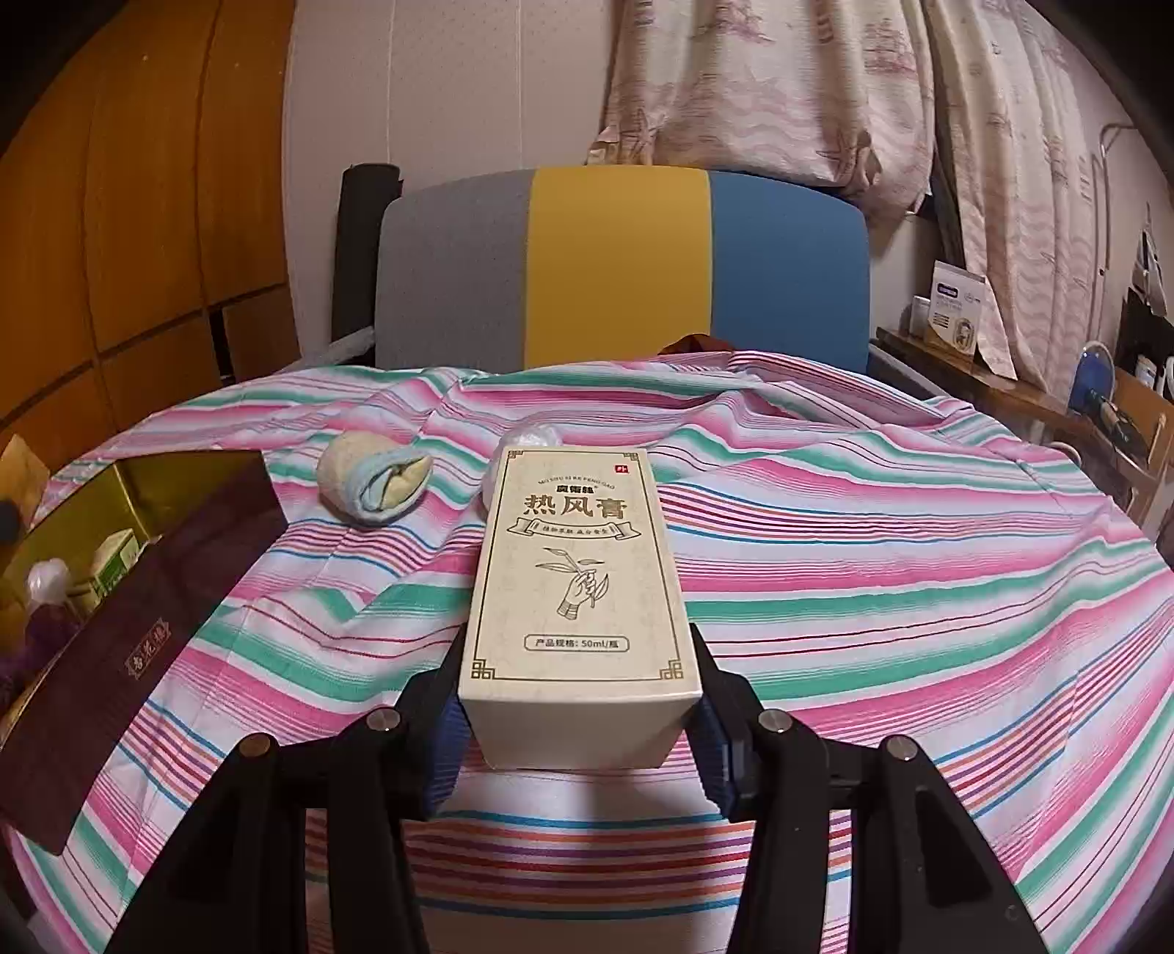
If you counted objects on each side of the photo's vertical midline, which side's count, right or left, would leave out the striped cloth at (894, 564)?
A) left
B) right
A
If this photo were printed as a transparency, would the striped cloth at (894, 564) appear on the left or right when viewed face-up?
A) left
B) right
B
